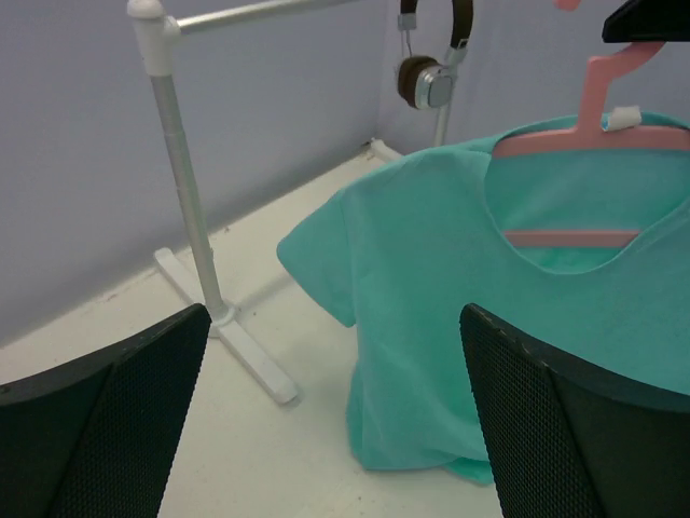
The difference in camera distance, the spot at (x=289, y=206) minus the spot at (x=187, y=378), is 75.1 cm.
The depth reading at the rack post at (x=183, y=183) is 47.6 cm.
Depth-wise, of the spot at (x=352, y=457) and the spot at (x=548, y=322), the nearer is the spot at (x=548, y=322).
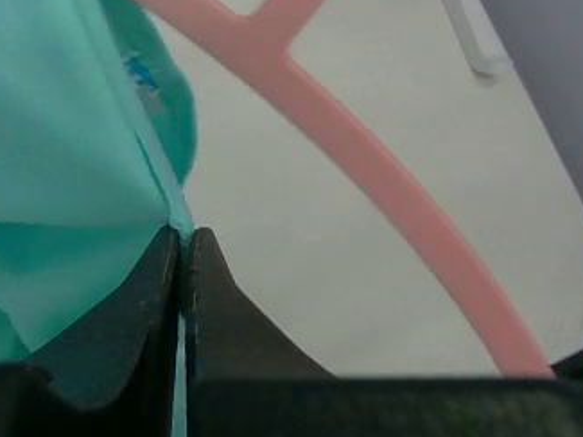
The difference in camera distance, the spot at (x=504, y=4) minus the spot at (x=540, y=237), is 10.6 cm.
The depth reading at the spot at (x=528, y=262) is 68.7 cm.
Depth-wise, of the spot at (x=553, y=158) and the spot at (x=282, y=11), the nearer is the spot at (x=282, y=11).
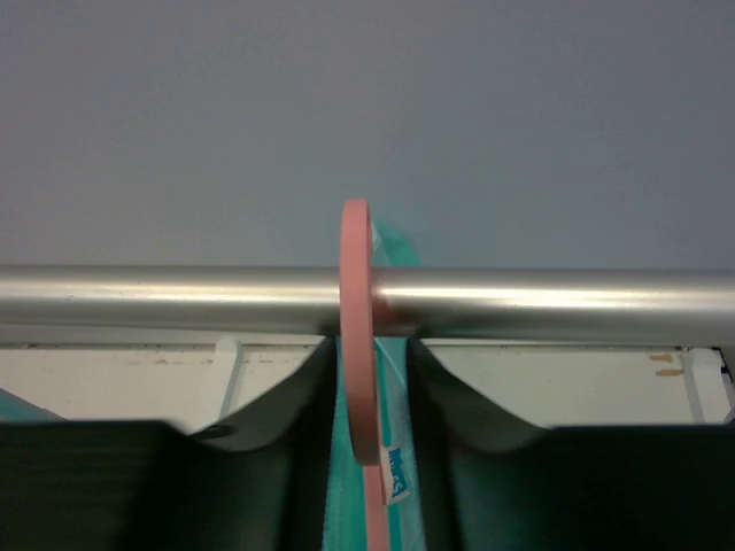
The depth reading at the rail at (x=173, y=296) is 12.6 cm.
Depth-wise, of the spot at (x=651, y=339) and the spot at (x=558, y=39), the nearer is the spot at (x=651, y=339).
